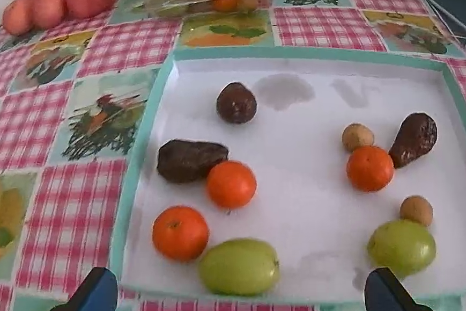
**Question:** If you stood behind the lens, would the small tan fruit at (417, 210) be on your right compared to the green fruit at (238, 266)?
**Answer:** Yes

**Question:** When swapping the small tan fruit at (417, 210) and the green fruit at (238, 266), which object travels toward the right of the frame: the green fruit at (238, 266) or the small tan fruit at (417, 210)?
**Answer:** The green fruit

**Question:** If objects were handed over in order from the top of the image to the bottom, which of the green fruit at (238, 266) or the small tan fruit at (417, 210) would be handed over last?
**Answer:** The green fruit

